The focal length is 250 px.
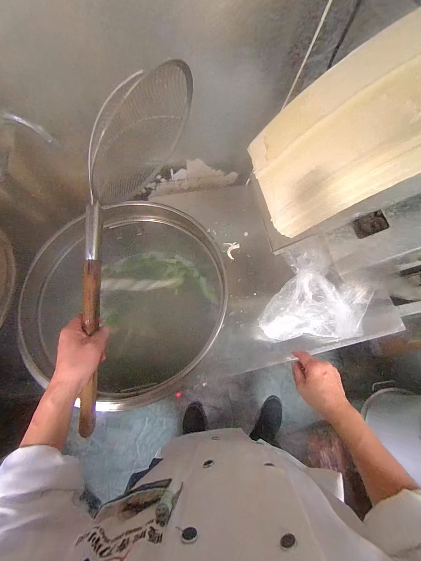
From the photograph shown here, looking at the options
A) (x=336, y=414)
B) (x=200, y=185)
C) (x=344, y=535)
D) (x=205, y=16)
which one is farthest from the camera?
(x=200, y=185)

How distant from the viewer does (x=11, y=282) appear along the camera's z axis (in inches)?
23.47

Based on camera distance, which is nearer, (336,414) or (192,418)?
(336,414)

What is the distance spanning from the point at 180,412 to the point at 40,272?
0.865m

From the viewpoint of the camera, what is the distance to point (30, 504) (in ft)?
0.954

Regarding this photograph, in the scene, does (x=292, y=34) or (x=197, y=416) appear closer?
(x=292, y=34)

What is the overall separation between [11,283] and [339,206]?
710 mm

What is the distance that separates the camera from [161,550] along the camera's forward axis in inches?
7.96

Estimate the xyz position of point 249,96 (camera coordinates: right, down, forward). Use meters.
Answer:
(0.089, -0.425, 0.577)

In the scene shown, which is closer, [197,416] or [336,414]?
[336,414]

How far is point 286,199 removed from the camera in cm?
39.3

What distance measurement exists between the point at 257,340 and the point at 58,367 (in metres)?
0.390

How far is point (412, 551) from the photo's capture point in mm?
271

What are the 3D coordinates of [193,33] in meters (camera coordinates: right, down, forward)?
(-0.031, -0.450, 0.456)

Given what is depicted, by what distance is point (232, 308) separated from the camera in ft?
1.971

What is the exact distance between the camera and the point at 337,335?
578mm

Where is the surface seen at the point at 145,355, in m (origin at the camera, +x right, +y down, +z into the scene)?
(-0.217, 0.249, 0.834)

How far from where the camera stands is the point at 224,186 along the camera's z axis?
0.793m

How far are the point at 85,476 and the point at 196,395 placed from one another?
21.30 inches

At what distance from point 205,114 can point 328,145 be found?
1.221 ft

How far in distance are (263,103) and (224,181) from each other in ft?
0.760

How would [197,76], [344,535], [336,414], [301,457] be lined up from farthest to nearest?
[301,457], [197,76], [336,414], [344,535]

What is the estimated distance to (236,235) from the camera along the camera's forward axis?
2.220ft
